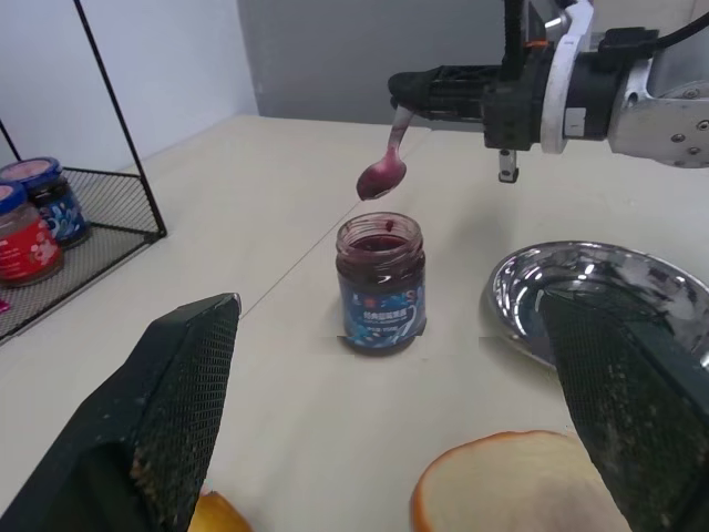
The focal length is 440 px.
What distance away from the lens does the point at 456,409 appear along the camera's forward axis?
0.249 meters

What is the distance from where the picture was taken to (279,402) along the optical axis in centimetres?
26.4

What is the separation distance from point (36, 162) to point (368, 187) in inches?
13.44

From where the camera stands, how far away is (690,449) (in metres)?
0.058

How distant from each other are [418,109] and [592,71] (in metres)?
0.102

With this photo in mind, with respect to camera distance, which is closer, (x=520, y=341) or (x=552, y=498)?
(x=552, y=498)

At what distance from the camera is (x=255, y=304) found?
1.125 ft

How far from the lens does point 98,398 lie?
6.2cm

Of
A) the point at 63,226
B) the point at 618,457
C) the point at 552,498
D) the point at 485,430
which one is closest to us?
the point at 618,457

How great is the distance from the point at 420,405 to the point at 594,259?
17.6 centimetres

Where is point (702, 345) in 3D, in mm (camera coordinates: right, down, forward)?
(203, 42, 251)

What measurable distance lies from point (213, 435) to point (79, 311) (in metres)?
0.338

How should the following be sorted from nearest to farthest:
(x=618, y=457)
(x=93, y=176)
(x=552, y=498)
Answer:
(x=618, y=457) < (x=552, y=498) < (x=93, y=176)

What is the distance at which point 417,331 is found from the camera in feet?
0.925

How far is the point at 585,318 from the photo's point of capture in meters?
0.083

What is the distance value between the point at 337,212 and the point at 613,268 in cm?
25.4

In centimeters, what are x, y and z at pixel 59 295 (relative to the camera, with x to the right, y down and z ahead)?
(-25.4, 2.0, 37.6)

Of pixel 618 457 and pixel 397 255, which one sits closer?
pixel 618 457

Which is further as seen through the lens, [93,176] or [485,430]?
[93,176]

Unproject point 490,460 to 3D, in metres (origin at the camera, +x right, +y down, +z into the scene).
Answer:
(0.067, 0.092, 0.212)

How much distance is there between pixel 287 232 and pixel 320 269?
0.077 m

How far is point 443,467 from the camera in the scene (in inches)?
8.27

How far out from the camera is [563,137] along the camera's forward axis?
0.817 ft
